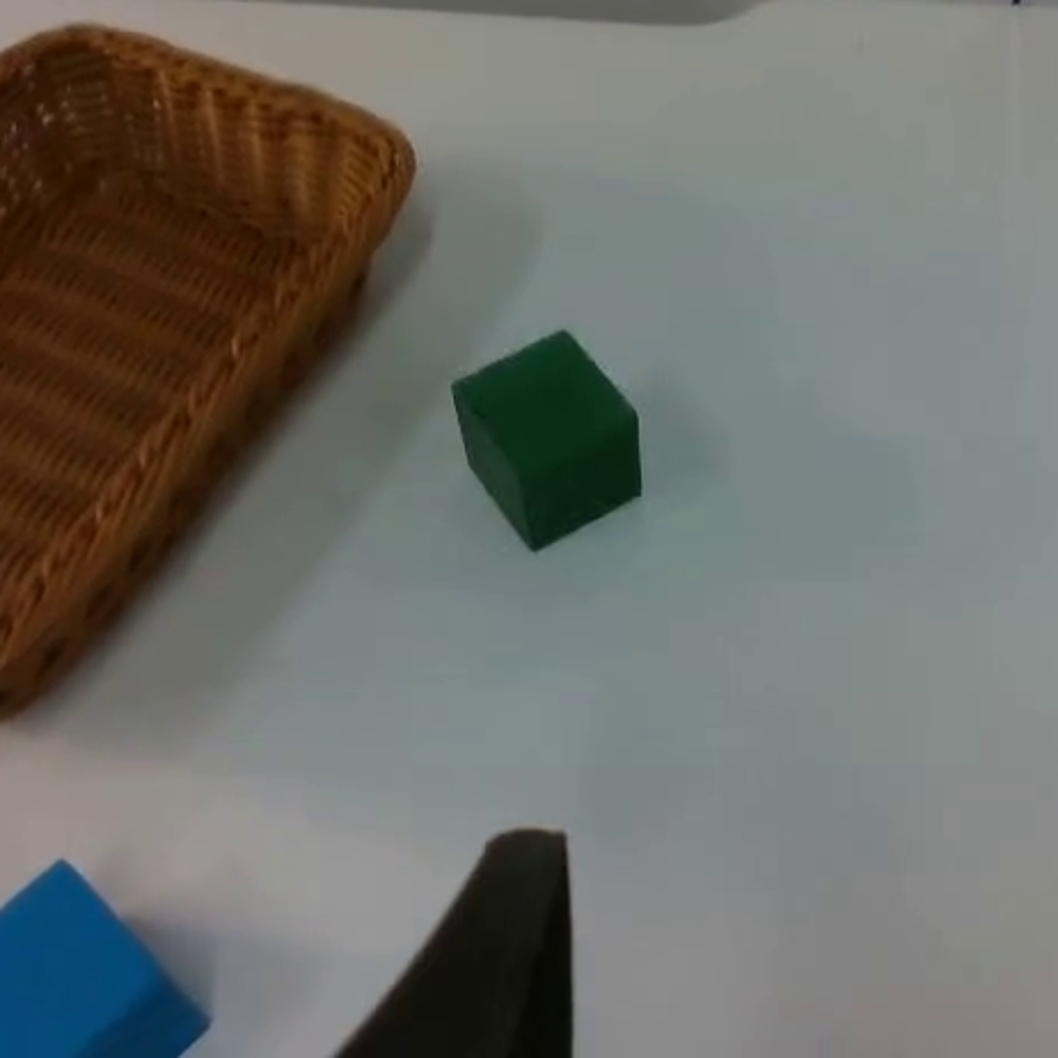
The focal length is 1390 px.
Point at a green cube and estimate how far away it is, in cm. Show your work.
Pixel: (548, 429)
Edge pixels: (509, 356), (594, 518)
Apparent span = sqrt((594 - 509)^2 + (518 - 356)^2) = 183 px
Physical span ≈ 6.6 cm
Depth = focal length * physical span / apparent span = 1390 * 6.6 / 183 = 50.1 cm
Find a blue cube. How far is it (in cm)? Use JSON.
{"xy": [53, 978], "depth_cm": 38.3}
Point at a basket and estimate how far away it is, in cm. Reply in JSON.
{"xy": [140, 223], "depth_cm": 60.2}
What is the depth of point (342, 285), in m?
0.528
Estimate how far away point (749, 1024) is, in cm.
41.6
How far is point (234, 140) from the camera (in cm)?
58.3
